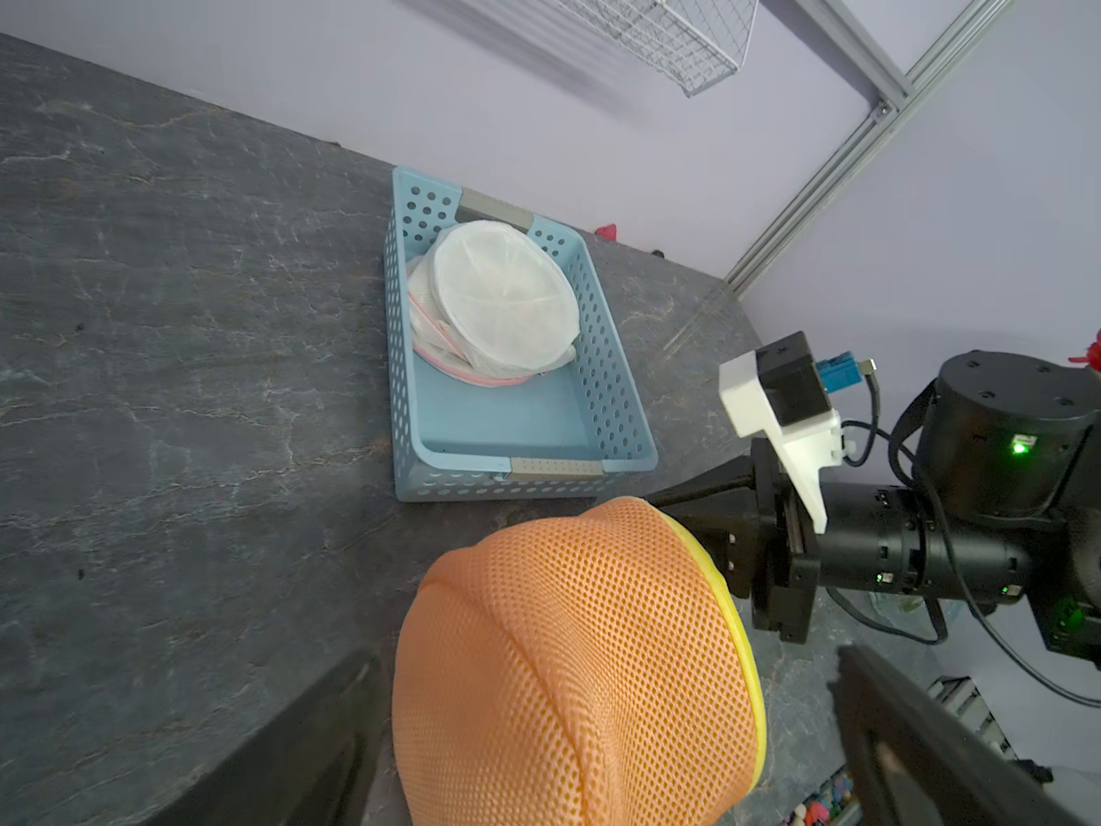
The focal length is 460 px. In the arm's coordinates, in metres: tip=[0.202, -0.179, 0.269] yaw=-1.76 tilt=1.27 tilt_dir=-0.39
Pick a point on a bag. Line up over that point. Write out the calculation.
Bag: pixel (576, 665)
Where the gripper would land: (354, 789)
Offset right in the image: about 0.035 m
Offset up in the image: about 0.022 m
Image right, in the arm's axes = (cos(yaw), sin(yaw)) = (cos(-1.76), sin(-1.76)) = (-0.188, -0.982)
Image up, in the arm's axes = (-sin(yaw), cos(yaw)) = (0.982, -0.188)
Move = offset right * image right + offset up * image up = 0.035 * (-0.188, -0.982) + 0.022 * (0.982, -0.188) = (0.015, -0.039) m
Target = tip + move = (0.202, -0.179) + (0.015, -0.039) = (0.217, -0.218) m
Distance to move = sqrt(0.015^2 + (-0.039)^2) = 0.042 m
Lined up before moving (within 0.02 m)? 0.042 >= 0.02, so no
